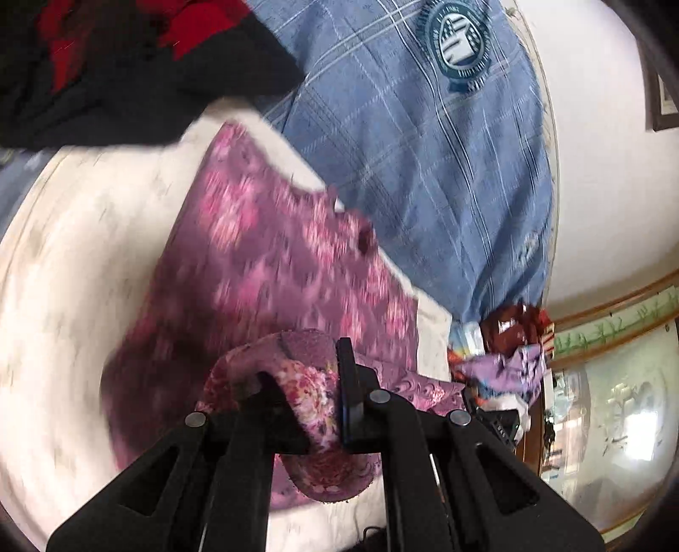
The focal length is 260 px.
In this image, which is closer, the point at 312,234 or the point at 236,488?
the point at 236,488

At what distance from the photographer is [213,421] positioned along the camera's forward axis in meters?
0.069

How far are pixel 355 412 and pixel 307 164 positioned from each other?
338 mm

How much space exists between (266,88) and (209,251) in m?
0.185

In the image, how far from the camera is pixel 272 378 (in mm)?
84

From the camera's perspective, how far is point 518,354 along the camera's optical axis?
59.1cm

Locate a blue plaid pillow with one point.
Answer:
(425, 149)

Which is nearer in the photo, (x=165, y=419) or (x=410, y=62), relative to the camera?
(x=165, y=419)

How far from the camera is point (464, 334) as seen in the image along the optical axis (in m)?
0.695

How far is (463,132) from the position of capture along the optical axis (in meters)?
0.322

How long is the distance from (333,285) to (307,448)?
0.229 metres

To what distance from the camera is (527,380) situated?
0.575 m

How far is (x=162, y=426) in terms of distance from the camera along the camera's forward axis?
122 millimetres

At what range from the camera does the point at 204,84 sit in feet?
0.532

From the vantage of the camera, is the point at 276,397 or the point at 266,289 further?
the point at 266,289

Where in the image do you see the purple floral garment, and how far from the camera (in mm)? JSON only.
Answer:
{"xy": [263, 255], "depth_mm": 229}

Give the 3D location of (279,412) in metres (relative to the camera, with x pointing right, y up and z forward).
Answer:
(-0.017, -0.042, 0.074)

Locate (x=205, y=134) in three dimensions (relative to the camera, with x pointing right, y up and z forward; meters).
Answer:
(-0.125, 0.144, 0.207)

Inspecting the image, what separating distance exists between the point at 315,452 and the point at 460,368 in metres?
0.714
